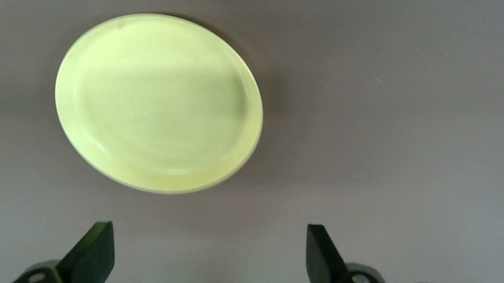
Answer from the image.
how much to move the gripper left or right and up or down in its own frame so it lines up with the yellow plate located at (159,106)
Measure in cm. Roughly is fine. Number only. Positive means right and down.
[-6, -5]
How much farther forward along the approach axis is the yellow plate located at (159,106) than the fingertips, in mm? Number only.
152
